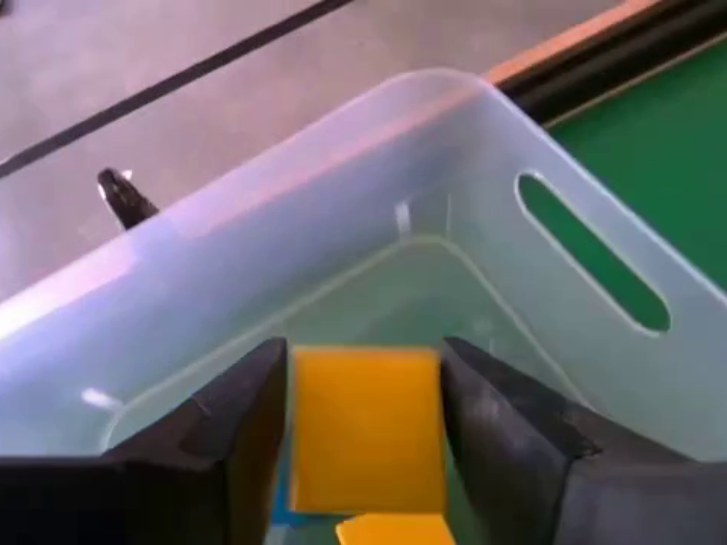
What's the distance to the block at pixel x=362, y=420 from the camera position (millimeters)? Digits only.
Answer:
91
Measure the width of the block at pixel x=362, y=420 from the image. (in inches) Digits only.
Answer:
1.1
